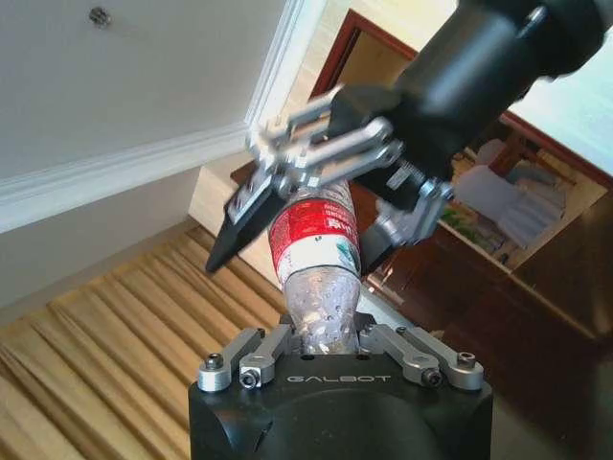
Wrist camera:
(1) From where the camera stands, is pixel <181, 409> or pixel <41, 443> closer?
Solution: pixel <41, 443>
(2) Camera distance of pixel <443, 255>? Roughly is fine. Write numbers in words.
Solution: two hundred three centimetres
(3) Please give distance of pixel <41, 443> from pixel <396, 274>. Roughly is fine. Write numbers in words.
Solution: one hundred eighty-four centimetres
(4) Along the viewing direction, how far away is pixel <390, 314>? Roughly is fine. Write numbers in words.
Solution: two hundred eleven centimetres
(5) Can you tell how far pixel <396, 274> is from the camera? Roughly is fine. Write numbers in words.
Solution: two hundred ten centimetres
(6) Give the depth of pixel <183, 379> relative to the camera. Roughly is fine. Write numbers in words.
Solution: two hundred twelve centimetres
